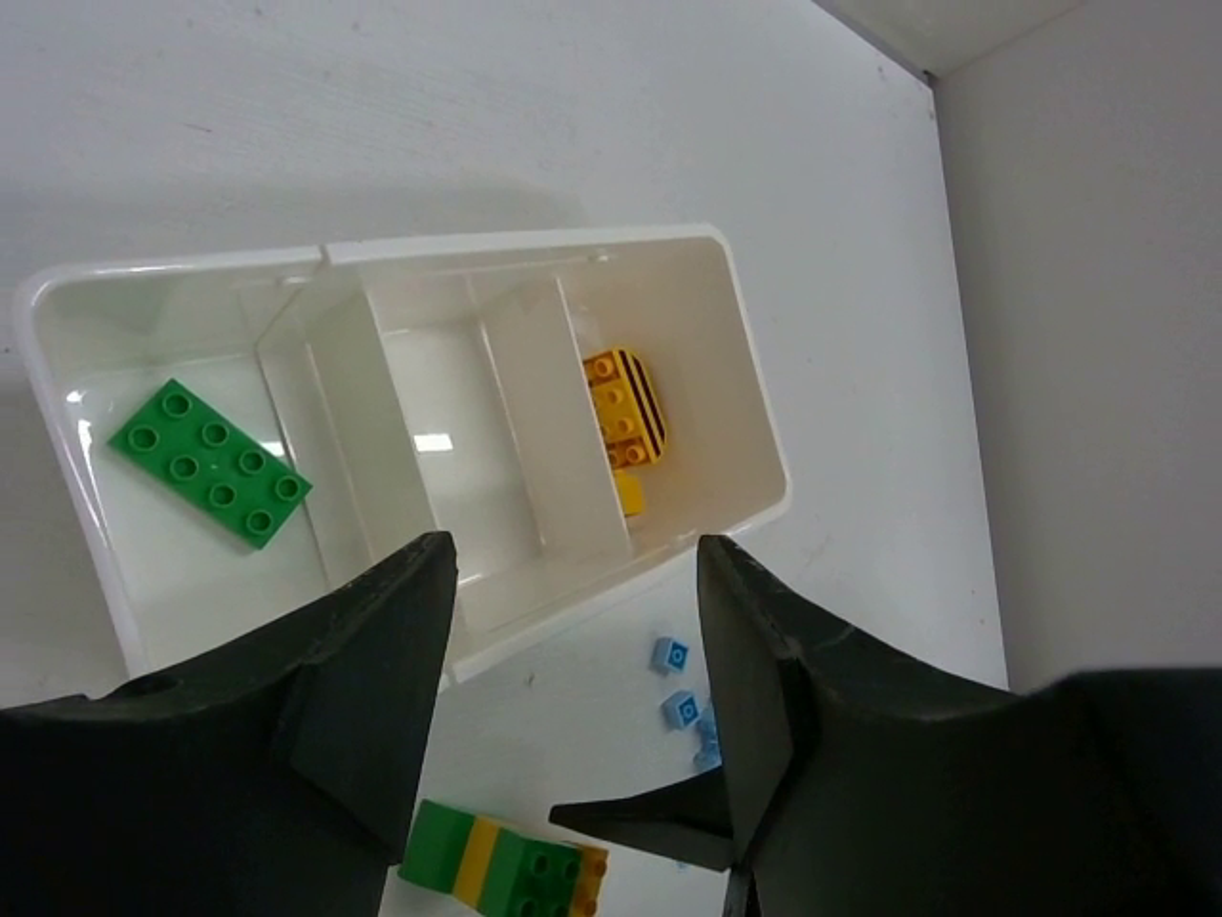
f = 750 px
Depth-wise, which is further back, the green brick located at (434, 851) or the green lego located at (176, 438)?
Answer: the green brick
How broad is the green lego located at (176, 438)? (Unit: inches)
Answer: approx. 1.2 inches
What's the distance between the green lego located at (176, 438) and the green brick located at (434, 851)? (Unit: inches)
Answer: approx. 7.6 inches
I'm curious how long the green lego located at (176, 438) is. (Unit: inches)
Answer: approx. 2.4 inches
